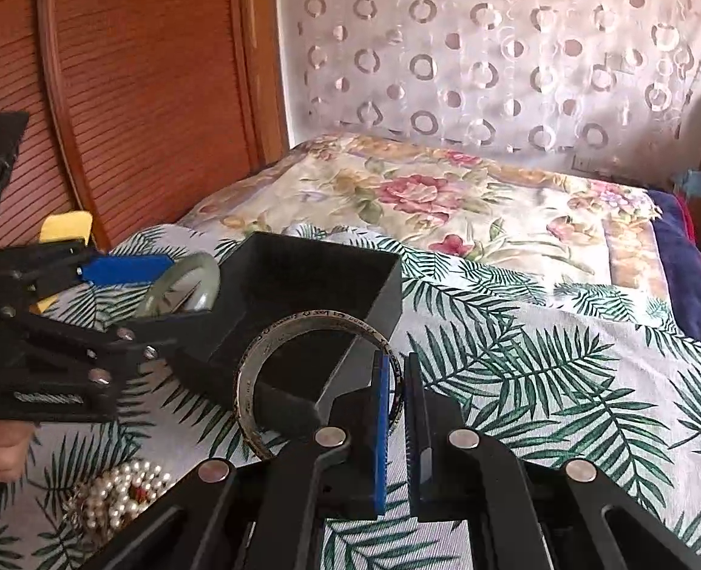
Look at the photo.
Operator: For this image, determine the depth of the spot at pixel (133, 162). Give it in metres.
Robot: approx. 0.891 metres
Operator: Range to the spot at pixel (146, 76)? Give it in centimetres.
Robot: approx. 82.6 centimetres
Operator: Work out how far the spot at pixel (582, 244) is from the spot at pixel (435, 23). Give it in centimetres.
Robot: approx. 144.5 centimetres
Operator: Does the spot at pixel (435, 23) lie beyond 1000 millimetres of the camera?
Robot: yes
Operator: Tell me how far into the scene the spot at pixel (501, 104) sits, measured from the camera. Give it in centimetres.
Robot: approx. 166.1 centimetres
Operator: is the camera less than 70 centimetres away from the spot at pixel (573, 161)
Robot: no
